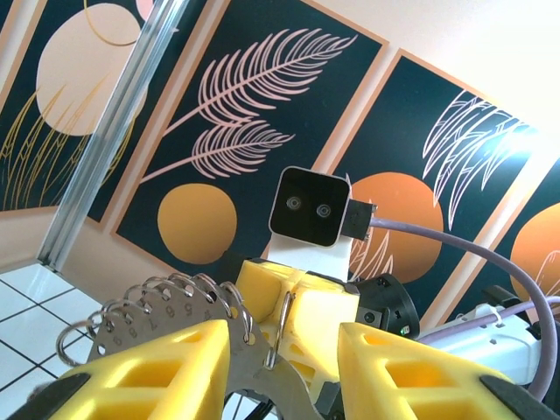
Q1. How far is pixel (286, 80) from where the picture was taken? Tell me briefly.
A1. The camera is separated from pixel (286, 80) by 27.2 inches.

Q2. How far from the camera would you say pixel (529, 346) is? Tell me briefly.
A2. The distance from the camera to pixel (529, 346) is 11.7 inches.

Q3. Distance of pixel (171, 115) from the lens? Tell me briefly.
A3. Measured from the camera, pixel (171, 115) is 28.6 inches away.

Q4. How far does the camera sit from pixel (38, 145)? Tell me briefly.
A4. The picture puts pixel (38, 145) at a depth of 23.6 inches.

